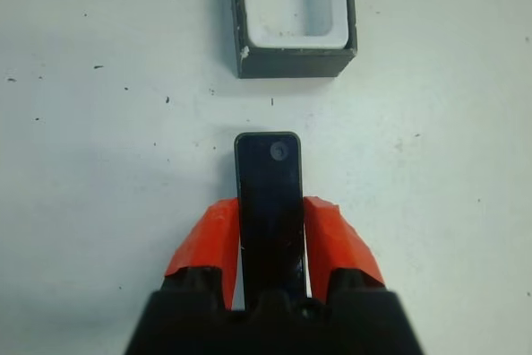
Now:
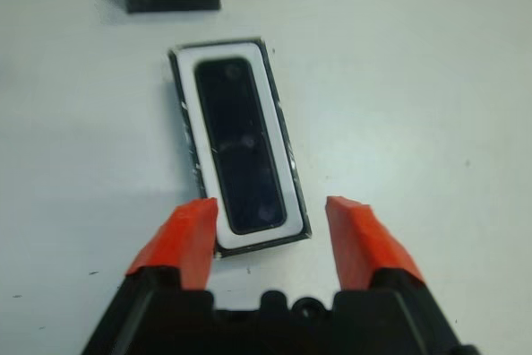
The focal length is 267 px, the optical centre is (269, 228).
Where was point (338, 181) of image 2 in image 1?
[390, 15]
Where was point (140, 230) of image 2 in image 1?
[156, 25]
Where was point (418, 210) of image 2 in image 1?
[469, 70]
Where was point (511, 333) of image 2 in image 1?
[530, 223]
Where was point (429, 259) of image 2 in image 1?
[468, 127]
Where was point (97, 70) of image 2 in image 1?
out of view
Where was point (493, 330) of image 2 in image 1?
[514, 215]
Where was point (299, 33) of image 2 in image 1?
out of view
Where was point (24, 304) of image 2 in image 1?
[20, 89]
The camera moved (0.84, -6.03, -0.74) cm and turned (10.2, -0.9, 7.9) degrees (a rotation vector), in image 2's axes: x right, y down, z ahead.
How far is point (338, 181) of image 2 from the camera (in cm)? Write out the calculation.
Match in image 1: (390, 15)
Lens distortion: small
Without the rotation = (390, 15) rotated by (-10.2, 0.9, -7.9) degrees = (357, 70)
Parallax in y = 70 − 181 = -111 px
Pixels from centre = 70 − 228 = -158 px
Depth = (focal length × move down − pixels from centre × move ahead) ÷ parallax = (267 × (-6.03) − (-158) × (-0.74)) ÷ (-111) = (-1610.01 − 116.92) ÷ (-111) = -1726.93 ÷ (-111) = 15.6 cm
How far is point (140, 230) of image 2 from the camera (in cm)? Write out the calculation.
Match in image 1: (156, 25)
Lens distortion: small
Without the rotation = (156, 25) rotated by (-10.2, 0.9, -7.9) degrees = (151, 107)
Parallax in y = 107 − 230 = -123 px
Pixels from centre = 107 − 228 = -121 px
Depth = (focal length × move down − pixels from centre × move ahead) ÷ parallax = (267 × (-6.03) − (-121) × (-0.74)) ÷ (-123) = (-1610.01 − 89.54) ÷ (-123) = -1699.55 ÷ (-123) = 13.8 cm
